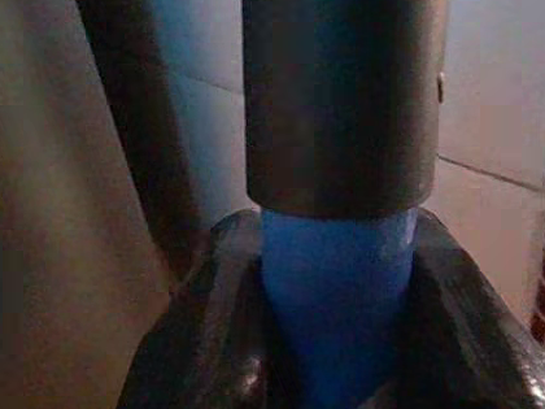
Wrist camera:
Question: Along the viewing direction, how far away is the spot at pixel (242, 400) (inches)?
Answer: 2.3 in.

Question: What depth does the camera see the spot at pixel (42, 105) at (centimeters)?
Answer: 31.0 cm.

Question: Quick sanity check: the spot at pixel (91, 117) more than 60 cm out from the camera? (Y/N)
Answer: N.

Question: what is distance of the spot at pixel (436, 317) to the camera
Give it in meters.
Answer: 0.066 m.

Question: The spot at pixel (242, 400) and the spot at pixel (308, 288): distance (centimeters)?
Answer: 1.6 cm.

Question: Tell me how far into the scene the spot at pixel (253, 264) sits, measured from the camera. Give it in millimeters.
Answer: 74 mm.

